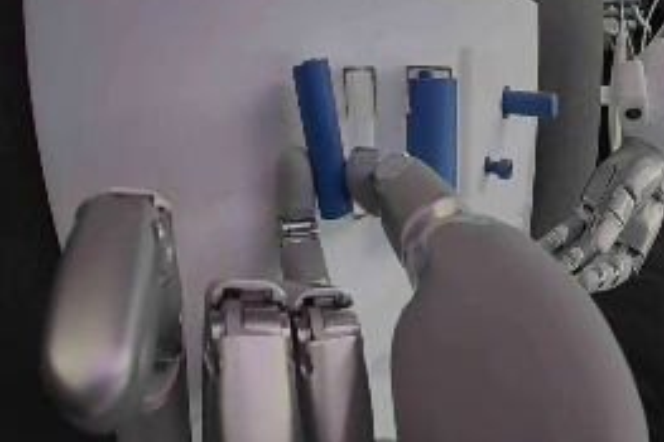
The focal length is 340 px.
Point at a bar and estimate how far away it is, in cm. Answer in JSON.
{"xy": [319, 140], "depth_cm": 12.8}
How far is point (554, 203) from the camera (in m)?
0.419
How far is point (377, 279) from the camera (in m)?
0.190
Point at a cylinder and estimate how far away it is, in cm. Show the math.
Location: (430, 114)
Edge pixels: (407, 127), (455, 127)
Apparent size = 455 - 407 = 48 px
True size ~ 2.4 cm
Depth = focal length * true size / apparent size = 340 * 2.4 / 48 = 17.0 cm
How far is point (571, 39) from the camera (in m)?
0.397
